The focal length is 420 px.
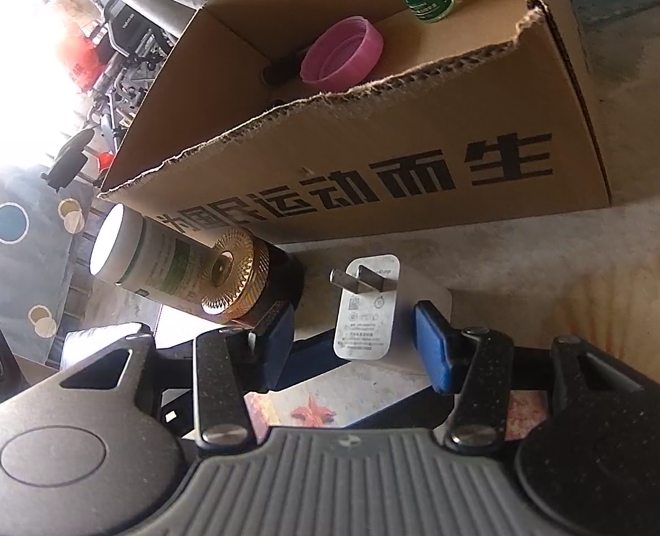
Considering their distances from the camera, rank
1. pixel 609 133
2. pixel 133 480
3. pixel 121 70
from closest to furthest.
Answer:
pixel 133 480, pixel 609 133, pixel 121 70

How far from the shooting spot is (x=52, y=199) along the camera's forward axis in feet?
6.488

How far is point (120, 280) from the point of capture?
25.6 cm

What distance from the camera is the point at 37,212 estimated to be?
1.918m

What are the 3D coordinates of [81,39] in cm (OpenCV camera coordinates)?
(-127.5, -109.3, 163.0)

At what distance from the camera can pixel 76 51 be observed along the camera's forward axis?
1633mm

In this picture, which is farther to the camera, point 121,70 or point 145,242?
point 121,70

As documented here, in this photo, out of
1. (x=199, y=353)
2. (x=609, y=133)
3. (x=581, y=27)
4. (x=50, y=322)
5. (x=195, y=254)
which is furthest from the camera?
(x=50, y=322)

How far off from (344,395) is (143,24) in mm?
1877

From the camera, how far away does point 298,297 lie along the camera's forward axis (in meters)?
0.274

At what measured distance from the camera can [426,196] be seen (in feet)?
0.608

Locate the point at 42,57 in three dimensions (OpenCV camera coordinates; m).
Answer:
(-1.663, -1.114, 1.770)

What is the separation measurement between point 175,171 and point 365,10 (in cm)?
23.7

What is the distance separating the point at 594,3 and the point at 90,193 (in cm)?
251.6

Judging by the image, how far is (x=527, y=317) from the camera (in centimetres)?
17.3

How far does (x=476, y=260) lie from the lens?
200 millimetres

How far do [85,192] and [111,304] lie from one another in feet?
2.370

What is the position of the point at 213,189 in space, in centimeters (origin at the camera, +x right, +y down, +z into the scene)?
(-6.4, -4.2, 22.3)

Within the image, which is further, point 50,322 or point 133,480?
point 50,322

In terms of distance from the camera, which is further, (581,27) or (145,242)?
(145,242)

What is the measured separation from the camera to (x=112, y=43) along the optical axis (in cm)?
145.0

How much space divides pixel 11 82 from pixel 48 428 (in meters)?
2.582

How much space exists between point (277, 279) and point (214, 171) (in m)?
0.085
